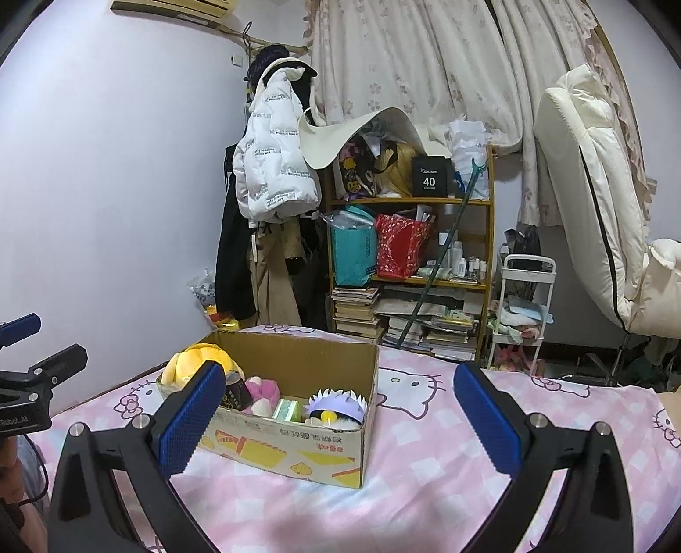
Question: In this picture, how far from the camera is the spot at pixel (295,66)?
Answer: 98.9 centimetres.

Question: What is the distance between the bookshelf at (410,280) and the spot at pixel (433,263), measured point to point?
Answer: 17.6 centimetres.

